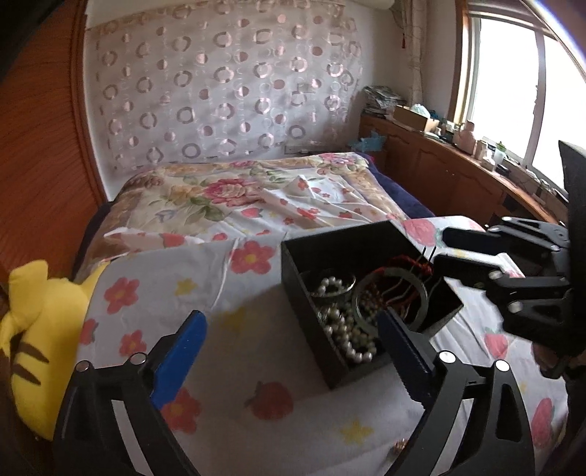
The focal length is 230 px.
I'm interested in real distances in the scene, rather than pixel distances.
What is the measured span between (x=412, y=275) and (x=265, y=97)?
1.86 meters

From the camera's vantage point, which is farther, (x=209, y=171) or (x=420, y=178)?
(x=420, y=178)

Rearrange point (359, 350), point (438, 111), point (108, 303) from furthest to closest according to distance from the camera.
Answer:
point (438, 111) → point (108, 303) → point (359, 350)

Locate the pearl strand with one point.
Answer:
(348, 330)

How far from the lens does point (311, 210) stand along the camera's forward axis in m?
0.83

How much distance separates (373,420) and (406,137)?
1.82 metres

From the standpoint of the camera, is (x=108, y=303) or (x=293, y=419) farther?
(x=108, y=303)

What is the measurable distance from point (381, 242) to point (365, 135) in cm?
203.2

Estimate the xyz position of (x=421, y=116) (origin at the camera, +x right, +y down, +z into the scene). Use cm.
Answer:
(94.7, -98.0, 125.1)

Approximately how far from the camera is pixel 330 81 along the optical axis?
1.53 m

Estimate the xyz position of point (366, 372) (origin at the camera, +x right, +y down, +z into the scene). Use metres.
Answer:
(0.056, 0.094, 0.146)

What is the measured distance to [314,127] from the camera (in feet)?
5.90

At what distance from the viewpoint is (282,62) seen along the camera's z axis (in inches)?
52.78

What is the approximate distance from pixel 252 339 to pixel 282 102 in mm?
1918

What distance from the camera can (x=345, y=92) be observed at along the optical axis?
1.62m

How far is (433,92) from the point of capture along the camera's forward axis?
52.12 inches

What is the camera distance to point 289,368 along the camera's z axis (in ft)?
0.55

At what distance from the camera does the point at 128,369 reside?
0.05m
